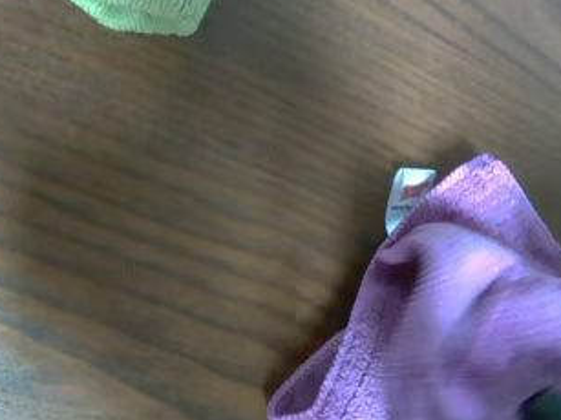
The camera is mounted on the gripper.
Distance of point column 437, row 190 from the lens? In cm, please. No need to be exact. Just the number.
25
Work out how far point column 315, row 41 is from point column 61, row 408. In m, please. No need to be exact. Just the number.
0.18
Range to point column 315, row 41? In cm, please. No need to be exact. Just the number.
26
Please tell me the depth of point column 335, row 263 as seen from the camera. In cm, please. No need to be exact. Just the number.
25
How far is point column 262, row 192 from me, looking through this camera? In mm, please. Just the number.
238
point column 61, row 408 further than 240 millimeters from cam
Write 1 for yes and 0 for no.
0
